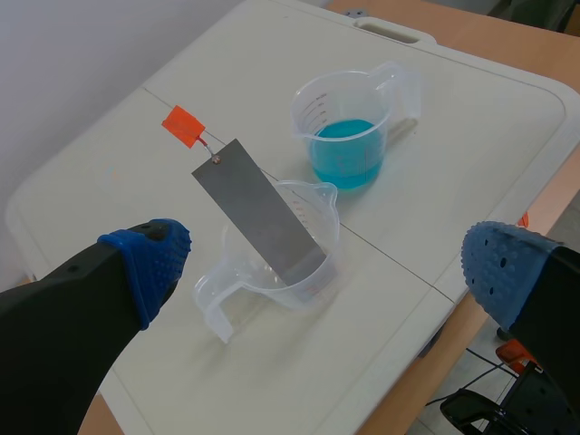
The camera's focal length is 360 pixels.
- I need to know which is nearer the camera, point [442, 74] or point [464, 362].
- Of point [442, 74] and point [464, 362], the camera is closer to point [442, 74].
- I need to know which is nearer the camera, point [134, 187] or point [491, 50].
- Of point [134, 187] and point [491, 50], the camera is closer to point [134, 187].
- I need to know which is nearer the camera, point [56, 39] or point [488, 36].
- Of point [56, 39] and point [488, 36], the camera is closer to point [56, 39].
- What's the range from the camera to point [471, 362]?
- The depth of point [471, 362] is 1033 millimetres.
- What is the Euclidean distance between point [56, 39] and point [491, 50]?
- A straight line from point [56, 39] to point [491, 50] would be 813 millimetres long.
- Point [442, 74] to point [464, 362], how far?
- Measured point to point, point [442, 74] and point [464, 362] are 908 millimetres apart.
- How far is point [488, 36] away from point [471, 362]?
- Between point [488, 36] and point [471, 362], the distance is 861 millimetres.
